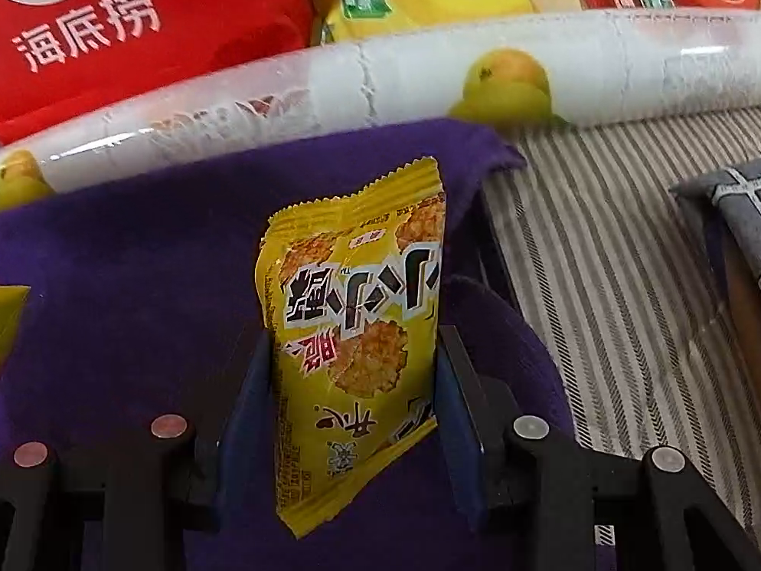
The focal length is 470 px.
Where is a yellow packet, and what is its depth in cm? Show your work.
Location: (356, 331)
Edge pixels: (275, 342), (435, 350)
Span in pixels = sqrt((435 - 275)^2 + (350 - 342)^2) = 160 px
Actual span ≈ 3.7 cm
Distance from the camera = focal length * actual span / span in pixels = 470 * 3.7 / 160 = 10.9 cm
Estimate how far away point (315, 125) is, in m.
0.199
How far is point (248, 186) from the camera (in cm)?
20.3
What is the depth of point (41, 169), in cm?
20.2
